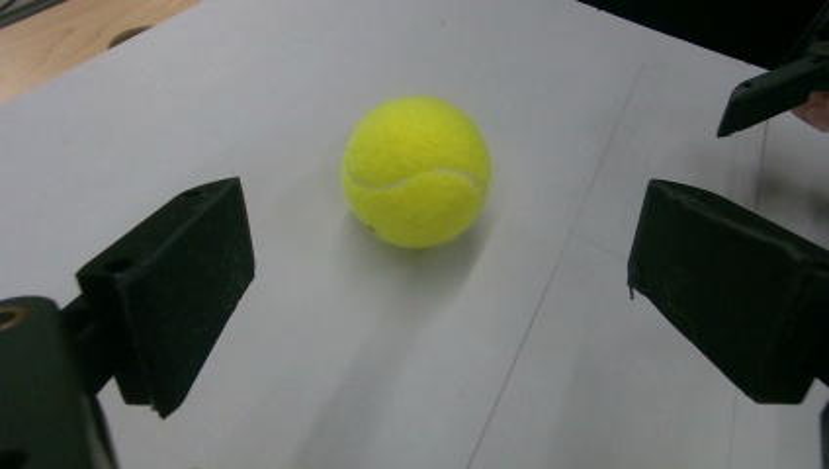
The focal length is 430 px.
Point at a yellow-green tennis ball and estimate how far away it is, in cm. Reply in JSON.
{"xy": [415, 161], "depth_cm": 16.3}
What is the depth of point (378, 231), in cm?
18.3
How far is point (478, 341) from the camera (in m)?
0.188
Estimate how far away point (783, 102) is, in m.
0.193
